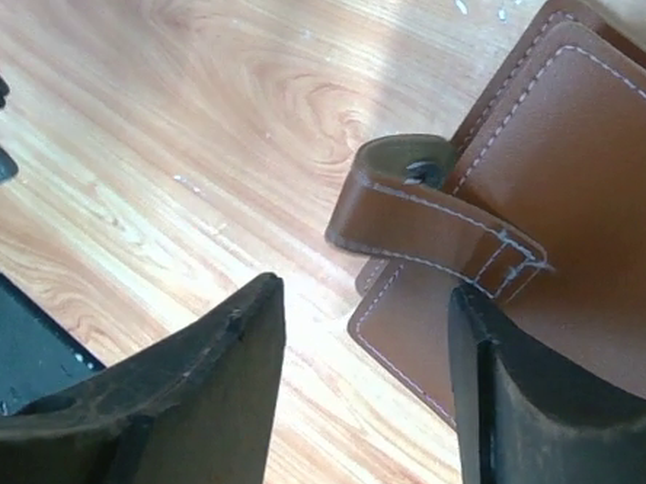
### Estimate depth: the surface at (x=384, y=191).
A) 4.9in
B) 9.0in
A

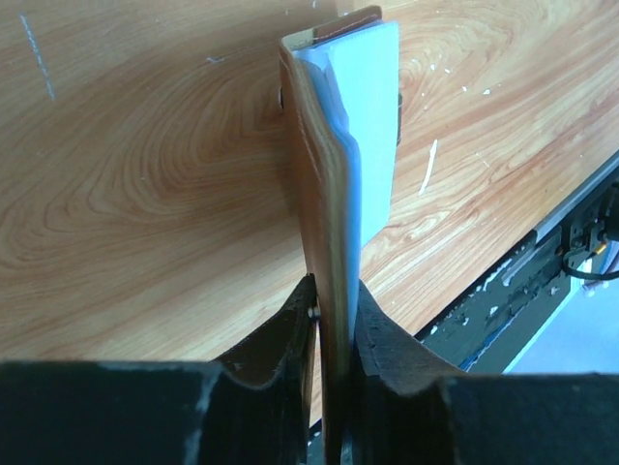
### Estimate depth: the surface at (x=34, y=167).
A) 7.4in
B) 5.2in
B

